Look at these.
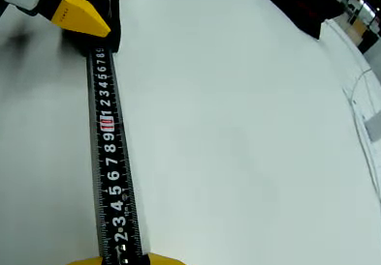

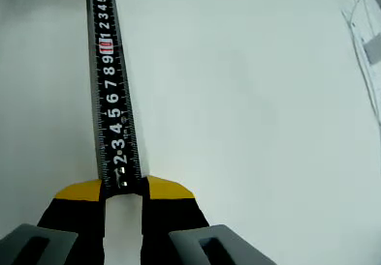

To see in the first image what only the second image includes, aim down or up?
Down

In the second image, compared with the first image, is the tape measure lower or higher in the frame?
Higher

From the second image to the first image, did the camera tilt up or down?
Up

